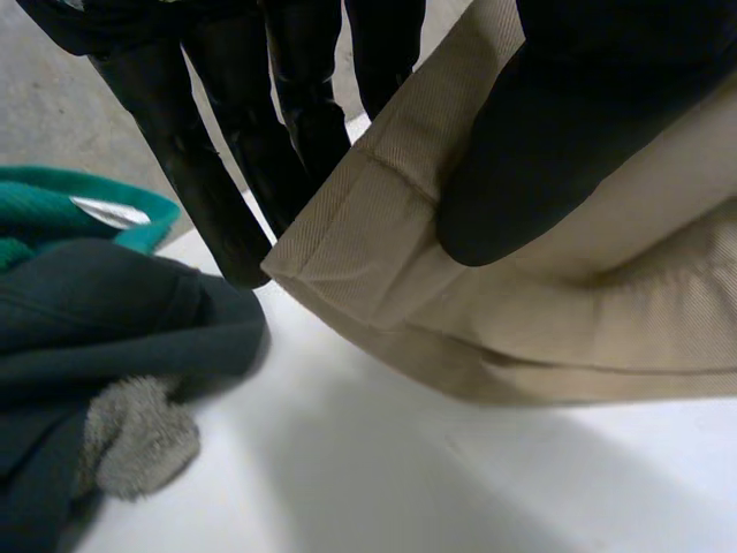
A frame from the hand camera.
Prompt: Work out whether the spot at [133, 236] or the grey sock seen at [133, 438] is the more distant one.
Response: the spot at [133, 236]

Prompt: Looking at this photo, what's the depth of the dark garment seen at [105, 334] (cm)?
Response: 20.5 centimeters

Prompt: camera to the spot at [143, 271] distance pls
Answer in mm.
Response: 215 millimeters

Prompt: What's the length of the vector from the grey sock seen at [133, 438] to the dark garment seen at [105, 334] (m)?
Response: 0.049 meters

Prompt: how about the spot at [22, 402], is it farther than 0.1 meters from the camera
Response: yes

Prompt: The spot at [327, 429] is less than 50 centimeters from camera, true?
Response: yes

